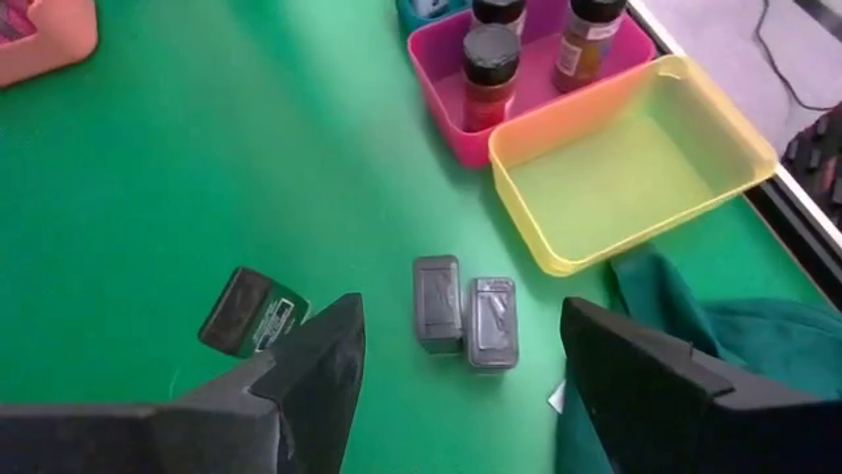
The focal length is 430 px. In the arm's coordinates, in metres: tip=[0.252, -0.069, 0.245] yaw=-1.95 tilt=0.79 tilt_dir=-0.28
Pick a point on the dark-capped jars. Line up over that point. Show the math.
Dark-capped jars: pixel (491, 58)
Where the gripper would land: (470, 395)
Offset right in the image ≈ 0.024 m
Offset up in the image ≈ 0.226 m
Image right, in the arm's axes = (cos(yaw), sin(yaw)) = (cos(-1.95), sin(-1.95)) = (-0.370, -0.929)
Image up, in the arm's axes = (-sin(yaw), cos(yaw)) = (0.929, -0.370)
Move = offset right × image right + offset up × image up = 0.024 × (-0.370, -0.929) + 0.226 × (0.929, -0.370) = (0.201, -0.106) m
Goal = tip + move = (0.252, -0.069) + (0.201, -0.106) = (0.453, -0.175) m
Length of the move = √(0.201² + (-0.106)²) = 0.227 m
Lined up to begin with (within 0.02 m)? 0.227 ≥ 0.02, so no
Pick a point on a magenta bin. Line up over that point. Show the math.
Magenta bin: pixel (447, 53)
Where the gripper would land: (470, 395)
Offset right in the image ≈ -0.011 m
Offset up in the image ≈ 0.312 m
Image right, in the arm's axes = (cos(yaw), sin(yaw)) = (cos(-1.95), sin(-1.95)) = (-0.370, -0.929)
Image up, in the arm's axes = (-sin(yaw), cos(yaw)) = (0.929, -0.370)
Move = offset right × image right + offset up × image up = -0.011 × (-0.370, -0.929) + 0.312 × (0.929, -0.370) = (0.294, -0.105) m
Goal = tip + move = (0.252, -0.069) + (0.294, -0.105) = (0.546, -0.174) m
Length of the move = √(0.294² + (-0.105)²) = 0.312 m
Lined up to begin with (within 0.02 m)? 0.312 ≥ 0.02, so no
